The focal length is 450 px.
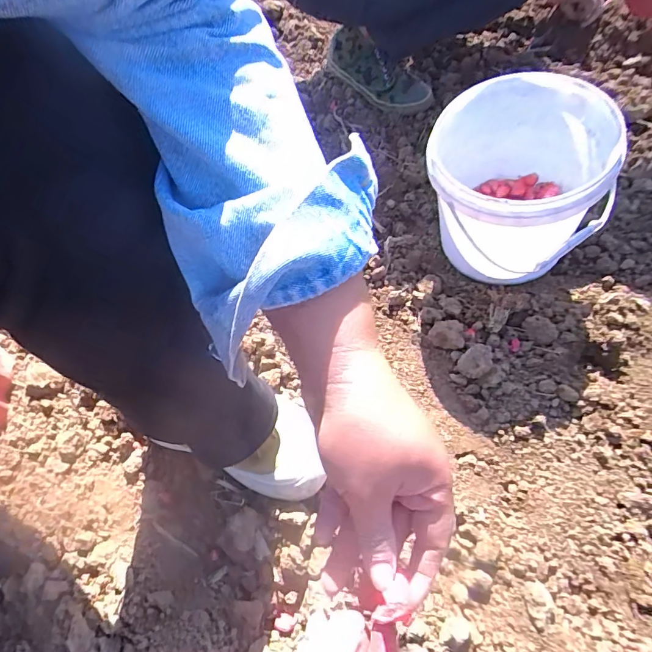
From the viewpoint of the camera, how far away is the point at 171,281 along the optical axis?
348 millimetres

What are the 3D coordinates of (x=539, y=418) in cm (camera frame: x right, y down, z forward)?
(26.5, 11.5, 55.3)

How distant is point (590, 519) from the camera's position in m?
0.511

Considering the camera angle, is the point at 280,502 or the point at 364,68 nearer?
the point at 280,502

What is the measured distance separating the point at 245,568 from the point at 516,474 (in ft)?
1.124

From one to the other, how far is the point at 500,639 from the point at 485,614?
0.024m

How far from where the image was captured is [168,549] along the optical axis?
1.695ft

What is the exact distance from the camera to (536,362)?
1.954 feet

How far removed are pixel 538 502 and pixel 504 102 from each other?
20.82 inches

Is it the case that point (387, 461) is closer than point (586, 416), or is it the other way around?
point (387, 461)

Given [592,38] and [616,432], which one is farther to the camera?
[592,38]

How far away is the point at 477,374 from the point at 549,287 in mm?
200

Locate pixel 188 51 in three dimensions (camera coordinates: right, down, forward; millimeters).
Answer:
(-63, -125, 203)

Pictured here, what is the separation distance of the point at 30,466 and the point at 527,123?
813 millimetres

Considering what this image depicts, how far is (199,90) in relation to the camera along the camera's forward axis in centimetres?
20.6

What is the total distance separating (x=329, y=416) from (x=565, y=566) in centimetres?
44.1

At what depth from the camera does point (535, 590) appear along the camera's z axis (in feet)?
1.539

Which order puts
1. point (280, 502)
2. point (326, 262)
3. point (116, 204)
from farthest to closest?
point (280, 502), point (116, 204), point (326, 262)

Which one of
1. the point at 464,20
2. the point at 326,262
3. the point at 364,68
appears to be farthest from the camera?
the point at 364,68

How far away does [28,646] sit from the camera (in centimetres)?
49.4

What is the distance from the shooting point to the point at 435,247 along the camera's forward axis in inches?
28.36

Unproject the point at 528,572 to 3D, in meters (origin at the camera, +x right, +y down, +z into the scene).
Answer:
(0.215, 0.263, 0.474)

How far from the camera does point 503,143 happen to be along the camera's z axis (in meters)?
0.675
